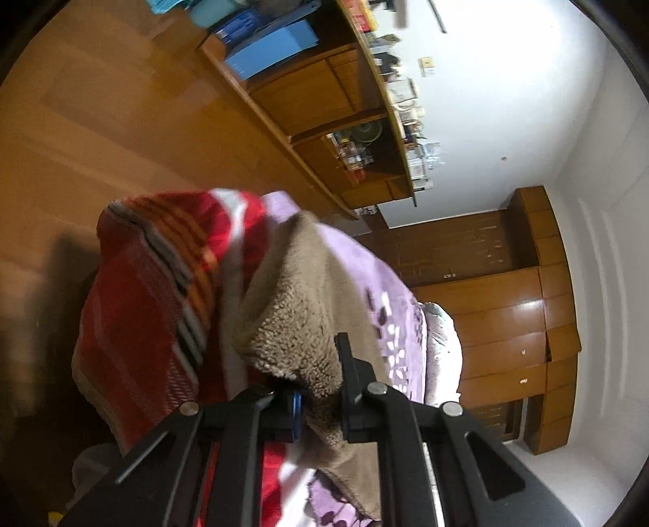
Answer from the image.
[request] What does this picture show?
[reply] It shows a sideways view of a bedroom with a gripper reaching over a bed piled with a brown fleecy cloth, a red striped blanket and purple bedding, with wooden furniture and a wooden floor around it.
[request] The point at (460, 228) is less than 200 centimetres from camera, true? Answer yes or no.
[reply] No
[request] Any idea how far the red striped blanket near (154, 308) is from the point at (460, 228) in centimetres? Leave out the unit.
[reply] 376.6
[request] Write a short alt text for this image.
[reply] A black gripper over rumpled blankets on a bed in a room with wooden furniture.
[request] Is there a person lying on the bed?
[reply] No, nobody can be seen on the bed.
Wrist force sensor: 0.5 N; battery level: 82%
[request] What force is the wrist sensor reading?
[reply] 0.5 N
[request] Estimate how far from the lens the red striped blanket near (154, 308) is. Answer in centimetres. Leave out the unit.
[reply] 10.1
